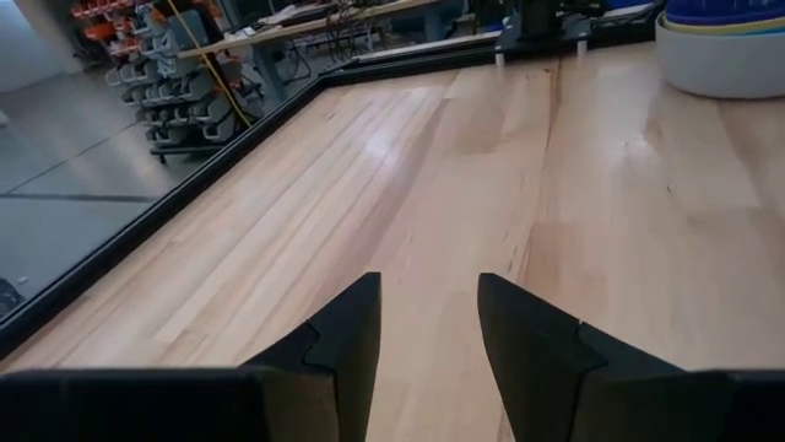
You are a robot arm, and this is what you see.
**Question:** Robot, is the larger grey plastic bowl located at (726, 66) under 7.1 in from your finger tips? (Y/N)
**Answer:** N

